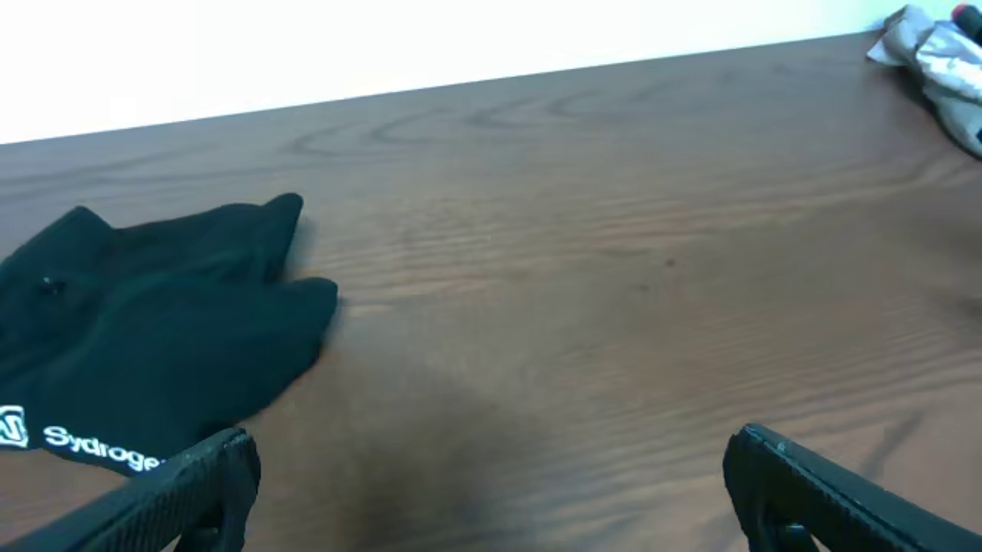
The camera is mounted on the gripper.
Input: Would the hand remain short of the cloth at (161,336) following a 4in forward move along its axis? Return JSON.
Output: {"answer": true}
